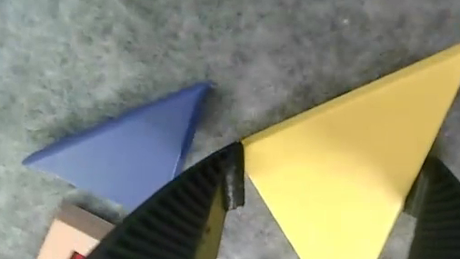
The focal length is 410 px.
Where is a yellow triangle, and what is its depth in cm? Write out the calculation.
Location: (334, 170)
Edges: (285, 120), (412, 182)
Apparent span = √((412 − 285)² + (182 − 120)²) = 141 px
True span ≈ 3.8 cm
Distance from the camera = focal length × true span ÷ apparent span = 410 × 3.8 ÷ 141 = 11.0 cm
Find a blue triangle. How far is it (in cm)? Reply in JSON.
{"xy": [127, 156], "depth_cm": 12.6}
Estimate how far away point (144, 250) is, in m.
0.085
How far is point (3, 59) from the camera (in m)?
0.126
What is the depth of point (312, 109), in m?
0.112
